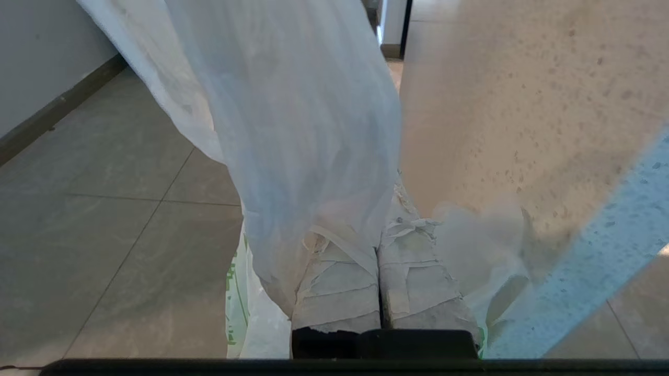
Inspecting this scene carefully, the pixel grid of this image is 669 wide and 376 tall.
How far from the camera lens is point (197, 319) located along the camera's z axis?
0.76 meters

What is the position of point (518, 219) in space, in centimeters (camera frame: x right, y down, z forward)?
(10.2, 1.6, 18.8)

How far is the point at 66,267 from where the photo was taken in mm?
851

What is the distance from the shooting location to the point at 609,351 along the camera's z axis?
28.85 inches

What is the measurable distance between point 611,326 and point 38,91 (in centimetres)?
193.9

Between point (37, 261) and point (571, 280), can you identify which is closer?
point (571, 280)

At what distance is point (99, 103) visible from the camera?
1438 millimetres

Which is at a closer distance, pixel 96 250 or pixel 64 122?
pixel 96 250

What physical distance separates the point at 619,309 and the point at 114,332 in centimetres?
116.6

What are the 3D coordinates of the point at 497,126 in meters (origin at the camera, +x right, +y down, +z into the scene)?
(0.106, -0.042, 0.221)

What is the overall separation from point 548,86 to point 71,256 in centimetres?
108.7

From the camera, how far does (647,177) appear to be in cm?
11.2

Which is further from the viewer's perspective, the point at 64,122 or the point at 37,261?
the point at 64,122

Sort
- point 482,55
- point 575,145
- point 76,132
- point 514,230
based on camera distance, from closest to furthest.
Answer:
point 575,145
point 514,230
point 482,55
point 76,132

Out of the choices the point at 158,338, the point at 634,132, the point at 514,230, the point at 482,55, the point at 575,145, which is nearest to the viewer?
the point at 634,132

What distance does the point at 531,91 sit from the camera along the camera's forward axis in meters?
0.18

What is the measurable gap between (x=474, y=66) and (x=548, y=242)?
166 millimetres

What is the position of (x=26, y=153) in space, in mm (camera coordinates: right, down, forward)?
(-1086, -129, 1180)

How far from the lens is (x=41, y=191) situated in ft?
3.42

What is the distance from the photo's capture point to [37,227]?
3.090 ft

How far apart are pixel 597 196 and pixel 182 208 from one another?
104.0 centimetres

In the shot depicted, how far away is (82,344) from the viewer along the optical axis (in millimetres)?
715

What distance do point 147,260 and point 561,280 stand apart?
3.079 ft
